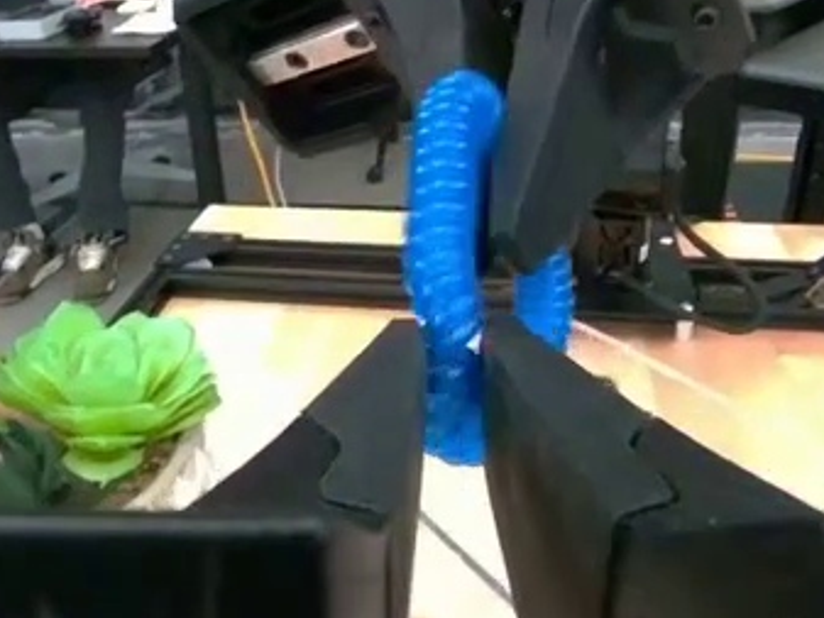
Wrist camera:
If something is placed just left of the coil near <453, 257> in the picture, is it on the side of the coil near <453, 257> that faces the green potted plant near <59, 396>?
=> Yes.
If the photo were cut vertically halfway between the green potted plant near <59, 396> and the coil near <453, 257>, would the coil near <453, 257> be on the left or right piece?
=> Right.
